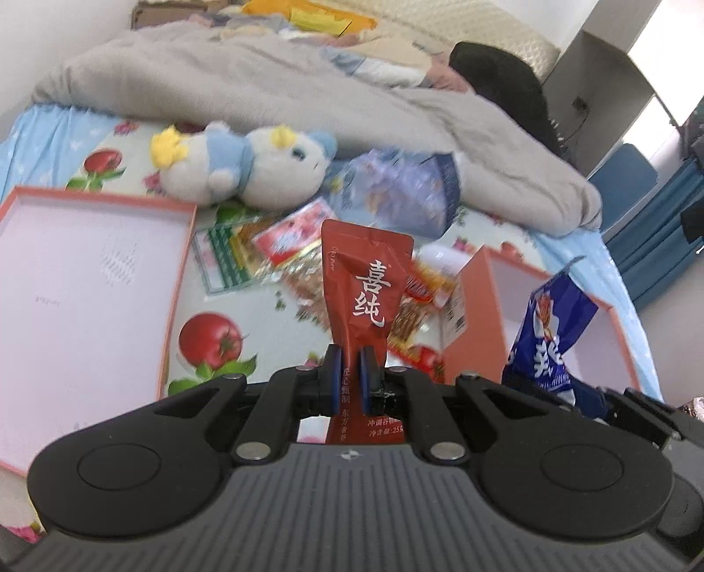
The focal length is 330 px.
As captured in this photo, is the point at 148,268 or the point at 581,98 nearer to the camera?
the point at 148,268

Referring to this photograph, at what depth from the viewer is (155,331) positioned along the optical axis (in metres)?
0.297

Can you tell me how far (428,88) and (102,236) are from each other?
873mm

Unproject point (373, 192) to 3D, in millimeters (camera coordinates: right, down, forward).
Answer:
(33, -123, 477)

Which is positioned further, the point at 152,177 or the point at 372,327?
the point at 152,177

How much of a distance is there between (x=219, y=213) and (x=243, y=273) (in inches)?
4.17

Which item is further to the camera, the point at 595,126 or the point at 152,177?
the point at 595,126

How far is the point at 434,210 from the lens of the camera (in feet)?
1.540

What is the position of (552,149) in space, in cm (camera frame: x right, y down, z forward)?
(75.1, -47.1, 99.9)

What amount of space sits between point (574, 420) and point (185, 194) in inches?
16.35

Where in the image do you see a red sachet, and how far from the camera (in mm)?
[365,282], 182 mm

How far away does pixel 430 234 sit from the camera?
49.4cm

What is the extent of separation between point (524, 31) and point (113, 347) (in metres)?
2.201

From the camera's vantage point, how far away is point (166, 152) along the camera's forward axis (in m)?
0.328

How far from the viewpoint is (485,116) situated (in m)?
0.768

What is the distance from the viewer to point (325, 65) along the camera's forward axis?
71.3 centimetres

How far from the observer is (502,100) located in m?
0.974

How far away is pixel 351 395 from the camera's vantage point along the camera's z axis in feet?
0.467
